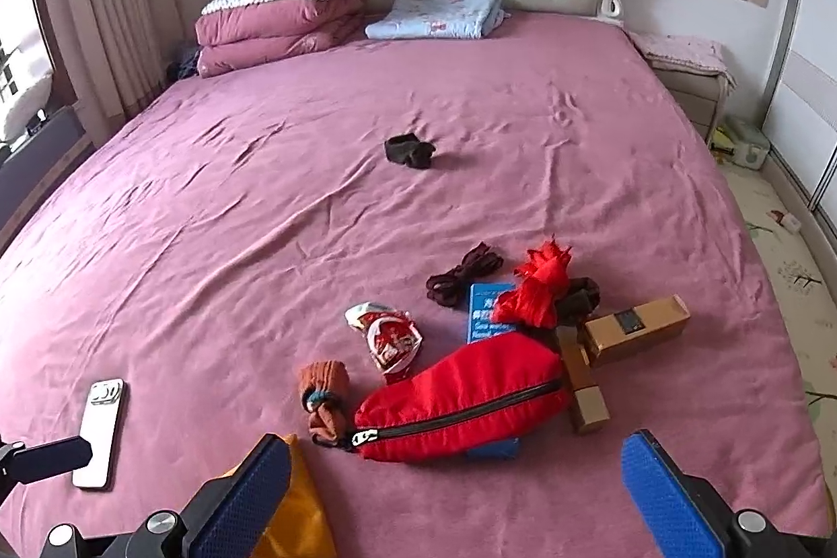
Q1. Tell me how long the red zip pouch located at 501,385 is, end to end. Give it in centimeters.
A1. 18.9 cm

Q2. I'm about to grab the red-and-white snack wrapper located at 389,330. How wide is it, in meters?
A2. 0.055 m

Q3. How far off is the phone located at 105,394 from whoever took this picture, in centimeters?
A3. 39.9 cm

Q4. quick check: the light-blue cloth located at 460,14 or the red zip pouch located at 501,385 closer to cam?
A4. the red zip pouch

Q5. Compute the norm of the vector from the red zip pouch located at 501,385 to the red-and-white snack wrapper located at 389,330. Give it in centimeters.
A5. 13.9 cm

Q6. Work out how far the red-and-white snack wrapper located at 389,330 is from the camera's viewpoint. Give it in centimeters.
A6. 42.3 cm

